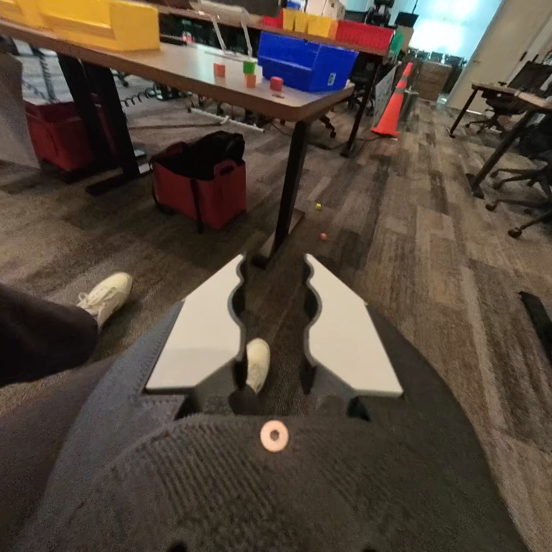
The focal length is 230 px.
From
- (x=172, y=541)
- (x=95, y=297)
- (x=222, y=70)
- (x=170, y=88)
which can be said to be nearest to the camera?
(x=172, y=541)

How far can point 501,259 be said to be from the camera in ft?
4.76

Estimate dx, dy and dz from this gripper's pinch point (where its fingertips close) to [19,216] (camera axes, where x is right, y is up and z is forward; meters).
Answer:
(-1.204, 0.263, 0.933)

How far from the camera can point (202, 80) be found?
1.952 ft

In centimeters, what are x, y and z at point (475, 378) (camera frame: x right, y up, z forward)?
(74.2, -38.1, 86.3)

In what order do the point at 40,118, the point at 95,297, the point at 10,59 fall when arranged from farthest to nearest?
the point at 40,118 → the point at 10,59 → the point at 95,297

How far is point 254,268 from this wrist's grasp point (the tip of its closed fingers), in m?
0.94

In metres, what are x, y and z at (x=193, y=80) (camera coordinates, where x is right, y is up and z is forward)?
(-0.211, 0.502, 0.596)

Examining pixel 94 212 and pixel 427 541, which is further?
pixel 94 212

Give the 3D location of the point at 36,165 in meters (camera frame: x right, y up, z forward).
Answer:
(-1.166, 0.536, 1.125)

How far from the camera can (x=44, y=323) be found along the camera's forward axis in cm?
49.3

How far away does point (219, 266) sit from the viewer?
106.9 centimetres

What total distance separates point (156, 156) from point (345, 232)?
1090 mm

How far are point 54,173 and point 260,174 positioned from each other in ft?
4.15

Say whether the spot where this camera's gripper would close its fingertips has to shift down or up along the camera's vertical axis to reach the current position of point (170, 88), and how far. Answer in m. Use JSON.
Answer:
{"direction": "up", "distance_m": 2.310}

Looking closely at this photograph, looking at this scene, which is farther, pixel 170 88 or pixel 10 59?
pixel 170 88

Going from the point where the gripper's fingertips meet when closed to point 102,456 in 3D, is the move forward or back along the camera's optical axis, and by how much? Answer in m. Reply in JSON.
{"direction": "back", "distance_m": 0.103}

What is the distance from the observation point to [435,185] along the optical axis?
84.64 inches

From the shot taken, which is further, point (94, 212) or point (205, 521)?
point (94, 212)

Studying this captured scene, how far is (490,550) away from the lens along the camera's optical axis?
1.44 inches

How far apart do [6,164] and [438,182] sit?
10.662 ft

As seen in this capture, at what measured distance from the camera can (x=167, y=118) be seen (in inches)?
91.46

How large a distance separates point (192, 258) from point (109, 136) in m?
1.07

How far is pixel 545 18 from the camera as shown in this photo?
477.1cm

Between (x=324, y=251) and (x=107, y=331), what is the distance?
1.01 meters

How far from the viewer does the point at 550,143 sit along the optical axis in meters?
1.93

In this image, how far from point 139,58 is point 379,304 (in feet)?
3.97
